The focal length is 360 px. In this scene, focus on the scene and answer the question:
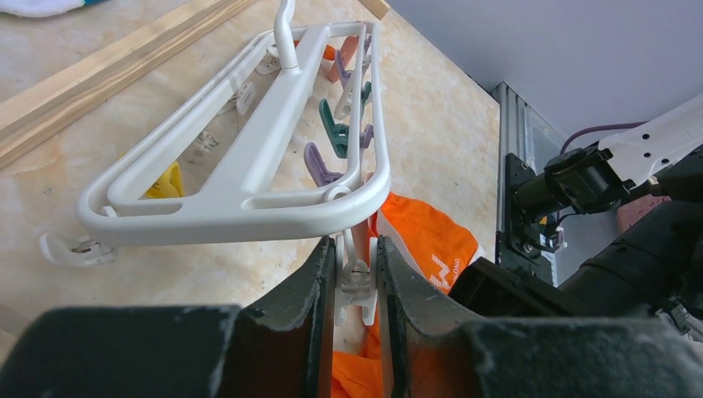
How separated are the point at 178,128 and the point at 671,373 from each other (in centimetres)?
22.3

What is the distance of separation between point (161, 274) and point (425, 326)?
0.25m

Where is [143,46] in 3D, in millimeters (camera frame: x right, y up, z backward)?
(-168, 120, -277)

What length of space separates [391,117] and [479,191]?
17.6 centimetres

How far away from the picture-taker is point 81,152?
26.1 centimetres

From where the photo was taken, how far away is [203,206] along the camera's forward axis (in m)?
0.14

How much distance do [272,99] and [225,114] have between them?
0.14 metres

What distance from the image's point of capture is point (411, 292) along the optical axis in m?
0.09

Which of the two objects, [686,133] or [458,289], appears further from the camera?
[686,133]

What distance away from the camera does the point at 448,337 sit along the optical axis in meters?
0.04

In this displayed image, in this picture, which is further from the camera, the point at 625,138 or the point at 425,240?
the point at 625,138

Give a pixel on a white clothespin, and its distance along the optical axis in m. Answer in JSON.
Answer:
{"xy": [358, 283], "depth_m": 0.146}

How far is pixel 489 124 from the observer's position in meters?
0.65

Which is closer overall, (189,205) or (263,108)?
(189,205)

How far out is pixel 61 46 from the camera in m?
0.28

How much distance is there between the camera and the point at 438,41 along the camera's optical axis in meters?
0.73

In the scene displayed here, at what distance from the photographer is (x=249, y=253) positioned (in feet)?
0.99

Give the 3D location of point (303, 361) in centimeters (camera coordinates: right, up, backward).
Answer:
(-1.1, -3.3, -7.2)
